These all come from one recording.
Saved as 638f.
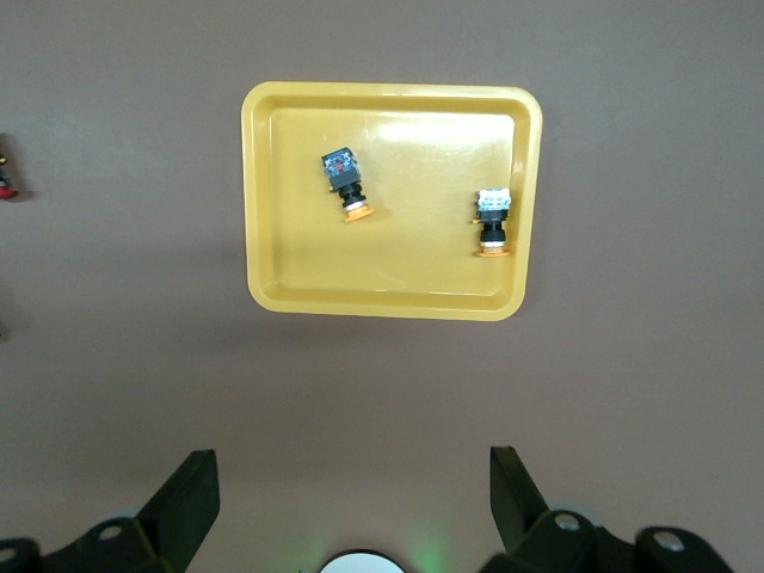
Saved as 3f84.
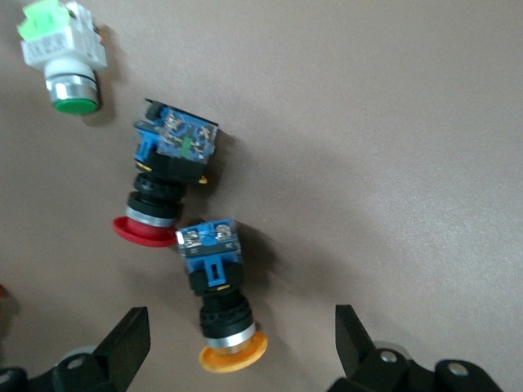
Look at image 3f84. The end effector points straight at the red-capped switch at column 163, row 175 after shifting 0.042 m to the left and 0.070 m up.
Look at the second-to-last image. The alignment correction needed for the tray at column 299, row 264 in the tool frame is 0.093 m to the left and 0.041 m up.
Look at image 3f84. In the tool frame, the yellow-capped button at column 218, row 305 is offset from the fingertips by 0.012 m to the left, 0.003 m up and 0.000 m forward.
